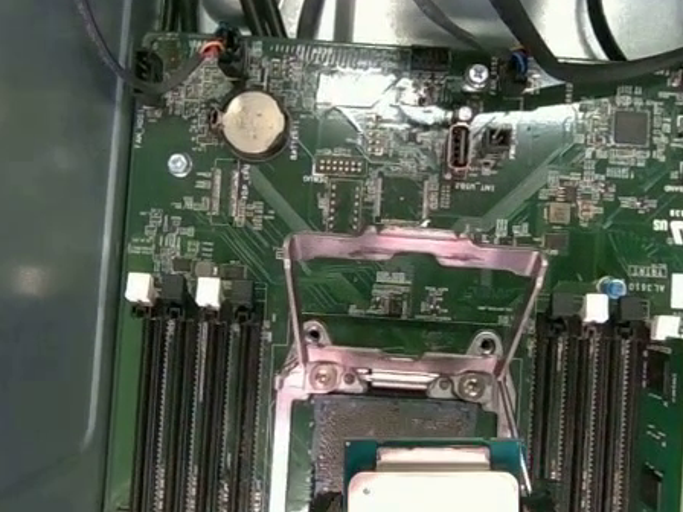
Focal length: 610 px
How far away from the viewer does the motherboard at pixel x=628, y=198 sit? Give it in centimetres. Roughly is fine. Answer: Approximately 19 cm.
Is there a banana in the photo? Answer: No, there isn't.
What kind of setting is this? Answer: Inside a metal computer case
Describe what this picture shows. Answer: A processor is over the open socket of a green circuit board, with the socket's metal frame raised and memory slots on both sides.
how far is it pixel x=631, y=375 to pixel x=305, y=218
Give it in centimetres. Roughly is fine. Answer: Around 12 cm.
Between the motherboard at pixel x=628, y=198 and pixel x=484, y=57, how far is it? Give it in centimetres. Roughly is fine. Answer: Roughly 7 cm.
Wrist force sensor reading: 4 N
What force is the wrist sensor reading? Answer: The wrist force sensor reads 4 N.
